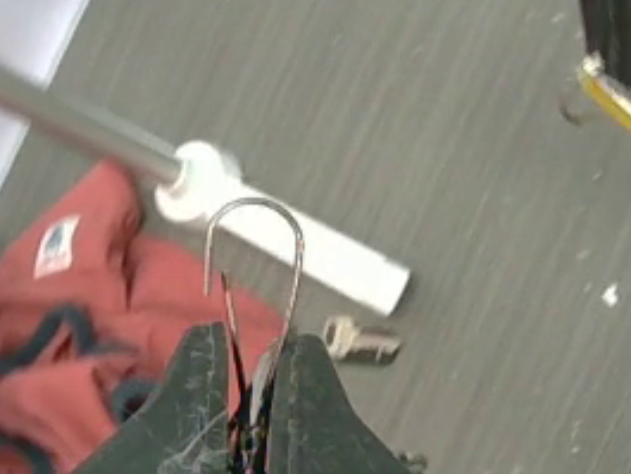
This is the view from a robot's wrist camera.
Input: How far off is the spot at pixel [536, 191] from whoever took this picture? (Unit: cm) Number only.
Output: 53.8
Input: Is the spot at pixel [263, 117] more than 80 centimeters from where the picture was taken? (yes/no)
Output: no
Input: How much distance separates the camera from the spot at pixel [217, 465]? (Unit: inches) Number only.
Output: 3.5
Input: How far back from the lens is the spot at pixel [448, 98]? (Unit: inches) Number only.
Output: 23.0
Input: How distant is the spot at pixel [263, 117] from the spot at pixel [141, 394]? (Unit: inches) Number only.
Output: 8.3
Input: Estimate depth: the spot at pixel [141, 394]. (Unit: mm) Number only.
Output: 576
